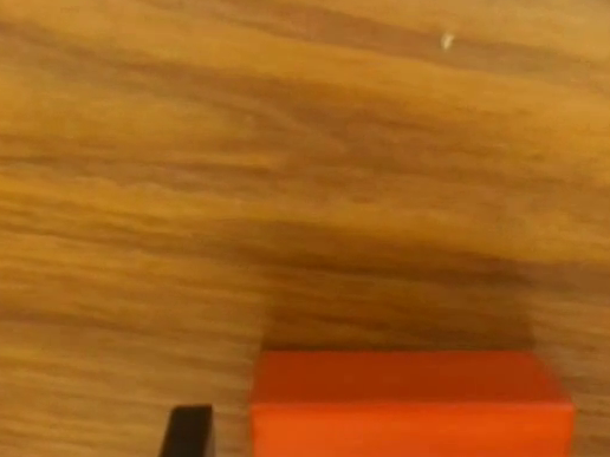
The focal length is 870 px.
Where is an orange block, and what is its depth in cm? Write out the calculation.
Location: (408, 438)
Edge pixels: (253, 442), (569, 442)
Apparent size = 569 - 253 = 316 px
Physical size ~ 5.8 cm
Depth = focal length * physical size / apparent size = 870 * 5.8 / 316 = 16.0 cm
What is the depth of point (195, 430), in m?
0.147
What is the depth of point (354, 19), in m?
0.166
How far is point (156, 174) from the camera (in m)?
0.176
